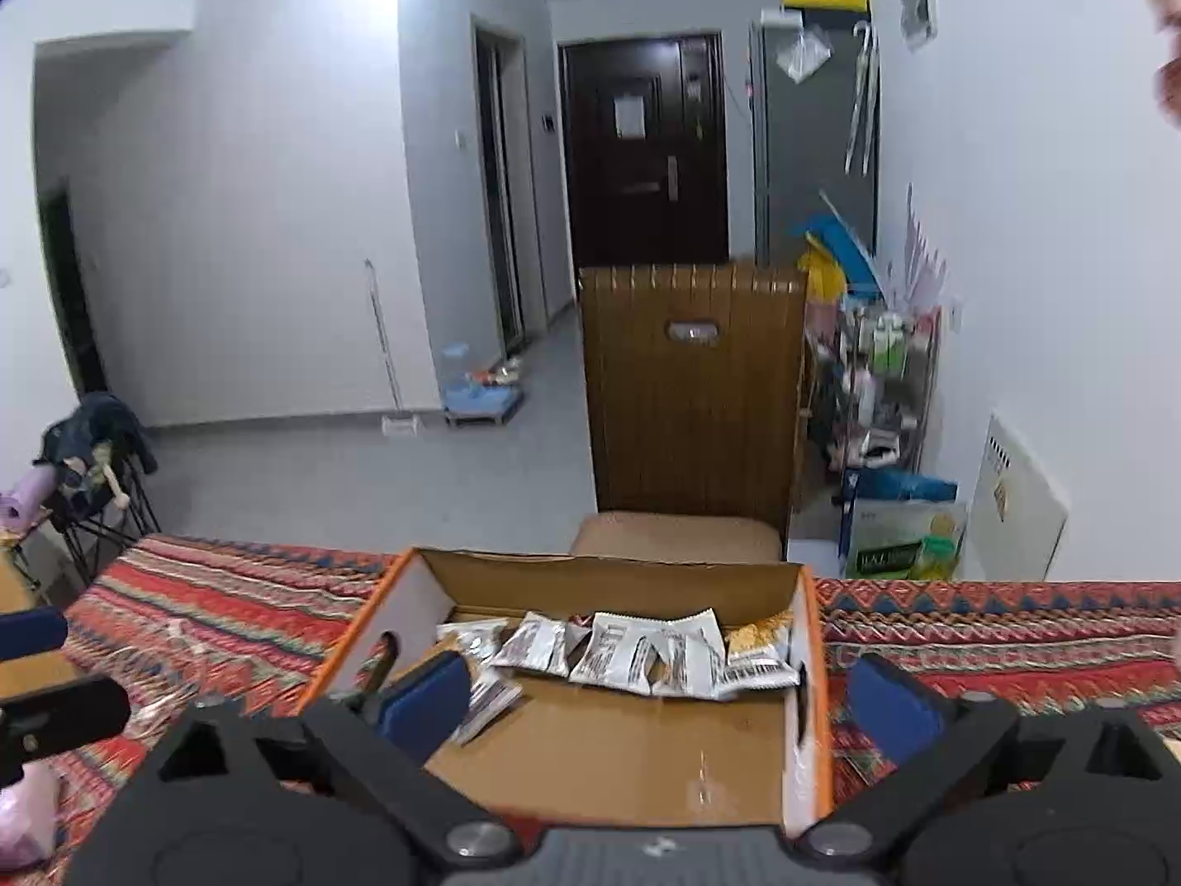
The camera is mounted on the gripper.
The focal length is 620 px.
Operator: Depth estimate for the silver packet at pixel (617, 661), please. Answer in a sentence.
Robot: The camera sees the silver packet at pixel (617, 661) at a depth of 44.2 cm.
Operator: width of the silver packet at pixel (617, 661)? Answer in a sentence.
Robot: The silver packet at pixel (617, 661) is approximately 5.2 cm in width.
